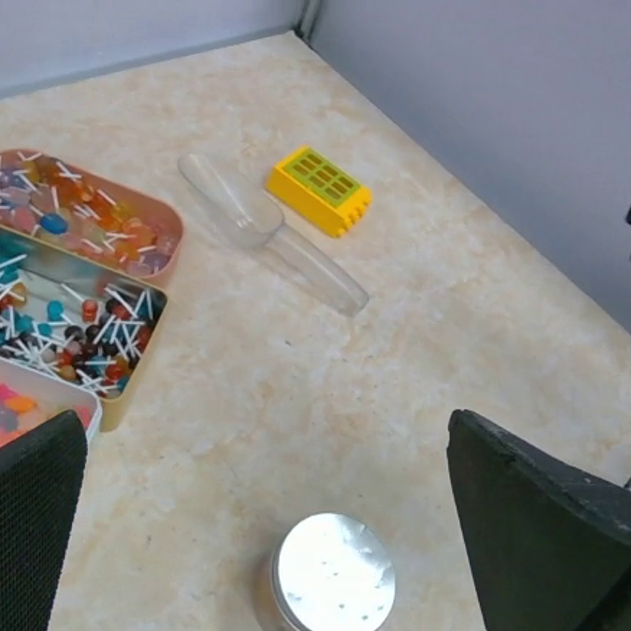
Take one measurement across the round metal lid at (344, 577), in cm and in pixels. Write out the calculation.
Real size: about 8.2 cm
Opposite edges: (274, 577), (394, 577)
Apparent size = 394 - 274 = 120 px
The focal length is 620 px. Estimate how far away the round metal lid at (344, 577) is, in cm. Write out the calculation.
Depth = focal length * real size / apparent size = 620 * 8.2 / 120 = 42.4 cm
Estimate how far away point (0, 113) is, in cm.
64.6
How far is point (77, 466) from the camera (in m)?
0.14
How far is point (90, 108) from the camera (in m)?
0.69
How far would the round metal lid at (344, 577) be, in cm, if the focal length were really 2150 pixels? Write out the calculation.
Depth = focal length * real size / apparent size = 2150 * 8.2 / 120 = 146.9 cm
